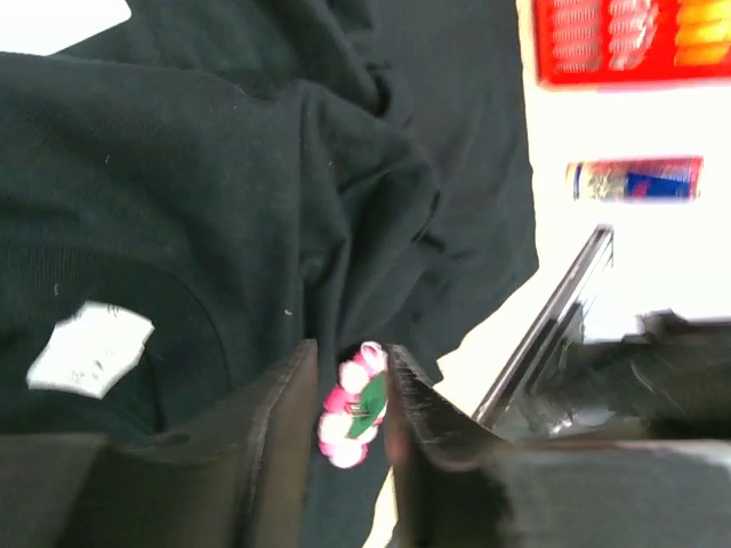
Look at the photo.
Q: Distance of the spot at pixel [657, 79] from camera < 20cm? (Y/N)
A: N
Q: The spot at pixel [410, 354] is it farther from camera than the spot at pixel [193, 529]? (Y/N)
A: Y
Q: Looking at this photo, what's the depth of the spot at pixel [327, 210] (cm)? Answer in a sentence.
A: The spot at pixel [327, 210] sits about 20.0cm away.
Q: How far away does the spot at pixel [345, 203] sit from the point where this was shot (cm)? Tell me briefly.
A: Around 20.5cm.
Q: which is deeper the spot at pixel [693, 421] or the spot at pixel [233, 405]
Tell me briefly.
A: Looks like the spot at pixel [693, 421].
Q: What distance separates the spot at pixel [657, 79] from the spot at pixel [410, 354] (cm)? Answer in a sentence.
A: It comes to 31.9cm.
